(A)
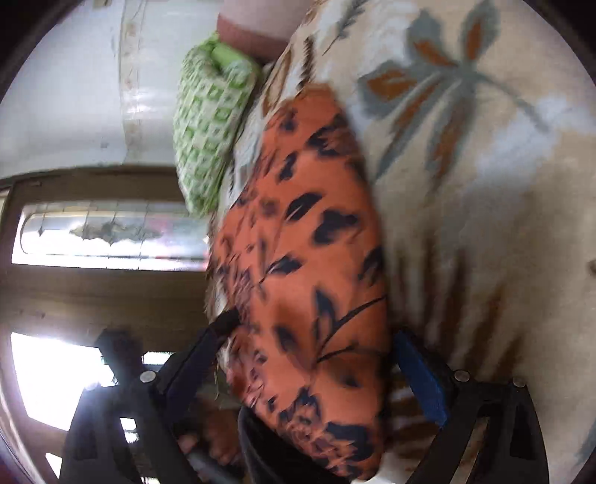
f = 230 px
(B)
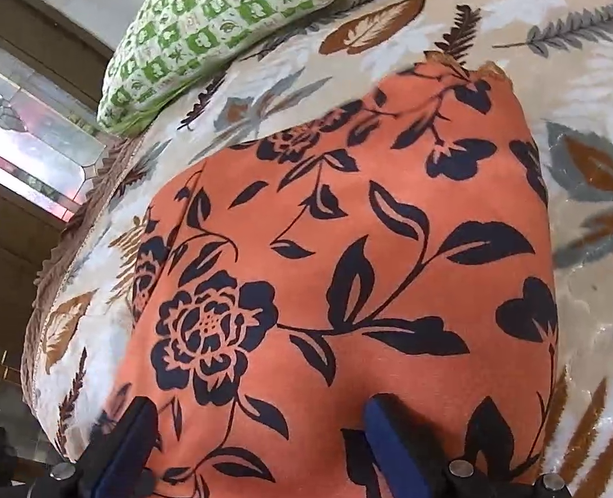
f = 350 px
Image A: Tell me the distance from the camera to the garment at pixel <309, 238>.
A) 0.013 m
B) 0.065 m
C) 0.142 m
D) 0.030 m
C) 0.142 m
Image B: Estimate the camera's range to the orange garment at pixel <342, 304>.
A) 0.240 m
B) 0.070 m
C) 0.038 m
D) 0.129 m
D) 0.129 m
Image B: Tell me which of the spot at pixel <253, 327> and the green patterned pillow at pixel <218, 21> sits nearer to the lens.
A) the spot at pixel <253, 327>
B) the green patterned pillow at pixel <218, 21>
A) the spot at pixel <253, 327>
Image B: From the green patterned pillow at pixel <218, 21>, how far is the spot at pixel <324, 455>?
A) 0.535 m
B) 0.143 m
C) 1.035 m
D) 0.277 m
A) 0.535 m
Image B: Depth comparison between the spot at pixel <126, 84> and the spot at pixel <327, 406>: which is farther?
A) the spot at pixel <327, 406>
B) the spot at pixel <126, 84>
B) the spot at pixel <126, 84>
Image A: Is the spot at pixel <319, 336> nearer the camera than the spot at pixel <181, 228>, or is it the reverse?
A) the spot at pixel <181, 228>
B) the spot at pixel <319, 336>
B) the spot at pixel <319, 336>
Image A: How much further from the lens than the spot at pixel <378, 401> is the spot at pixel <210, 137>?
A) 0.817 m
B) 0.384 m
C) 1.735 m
B) 0.384 m
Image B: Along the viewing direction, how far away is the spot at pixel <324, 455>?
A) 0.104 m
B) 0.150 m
A) 0.104 m
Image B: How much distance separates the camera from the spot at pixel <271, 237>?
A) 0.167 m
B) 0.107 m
A) 0.167 m
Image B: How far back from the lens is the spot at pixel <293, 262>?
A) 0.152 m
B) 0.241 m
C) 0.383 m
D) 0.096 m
A) 0.152 m
